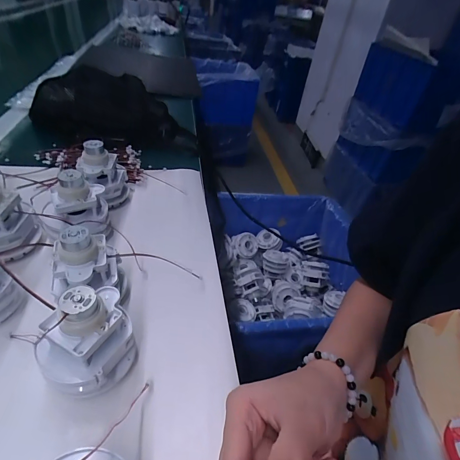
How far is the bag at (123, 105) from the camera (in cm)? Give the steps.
Edges: (28, 116), (196, 137)
Physical span ≈ 31.0 cm
Span in the image = √((196 - 28)² + (137 - 116)²) = 169 px
Focal length ≈ 300 px
Depth = focal length × physical span / span in the image = 300 × 31.0 / 169 = 55.0 cm
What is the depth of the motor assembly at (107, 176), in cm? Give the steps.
Edges: (82, 144), (128, 198)
Physical span ≈ 9.5 cm
Span in the image = √((128 - 82)² + (198 - 144)²) = 71 px
Depth = focal length × physical span / span in the image = 300 × 9.5 / 71 = 40.1 cm
